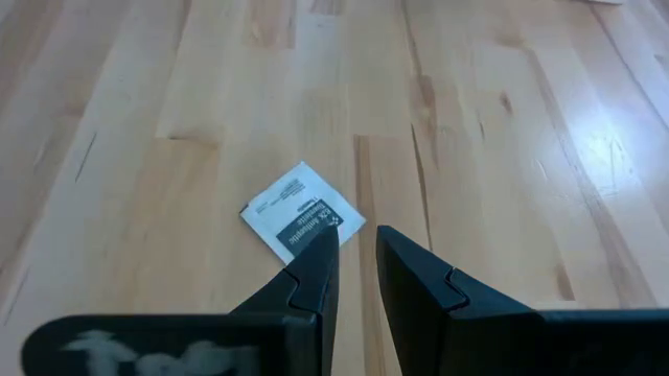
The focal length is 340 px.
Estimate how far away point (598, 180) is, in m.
0.249
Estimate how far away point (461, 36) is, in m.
0.306
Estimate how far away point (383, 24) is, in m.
0.299
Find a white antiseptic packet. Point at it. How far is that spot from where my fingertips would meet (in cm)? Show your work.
Where the fingertips would meet: pixel (366, 245), depth ≈ 10.9 cm
White antiseptic packet: pixel (300, 205), depth ≈ 20.7 cm
Ahead = object depth - fingertip depth = 20.7 - 10.9 = 9.8 cm
Right of the fingertips ≈ -3.0 cm
Down from the fingertips ≈ -0.8 cm
Total distance = sqrt(ahead^2 + right^2 + down^2) = sqrt(9.8^2 + (-3.0)^2 + (-0.8)^2) = 10.3 cm
